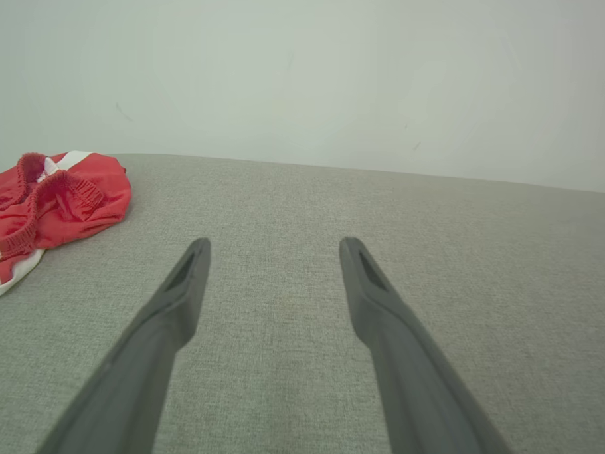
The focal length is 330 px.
farther object (point [81, 227] | point [4, 391]): point [81, 227]
deeper of point [165, 163] and the shorts seen at [6, 219]: point [165, 163]
deeper object, point [322, 322] vs point [393, 121]: point [393, 121]
lens-to-point [548, 48] distance: 58.6 cm
depth at point [497, 44]: 57.9 cm
